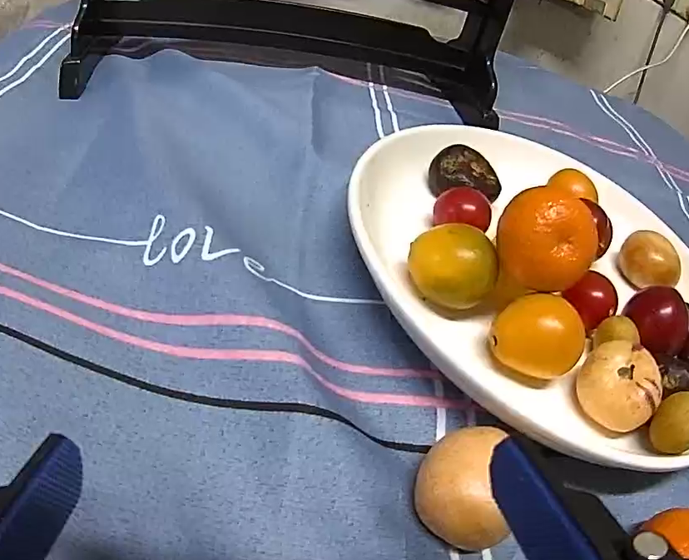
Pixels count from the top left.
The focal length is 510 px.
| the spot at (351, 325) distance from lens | 228 millimetres |
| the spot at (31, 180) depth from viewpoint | 238 millimetres |
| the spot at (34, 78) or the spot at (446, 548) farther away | the spot at (34, 78) |
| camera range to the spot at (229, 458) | 165 millimetres |
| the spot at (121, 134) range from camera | 291 millimetres |
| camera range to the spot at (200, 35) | 385 millimetres |
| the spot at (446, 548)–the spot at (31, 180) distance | 268 millimetres |
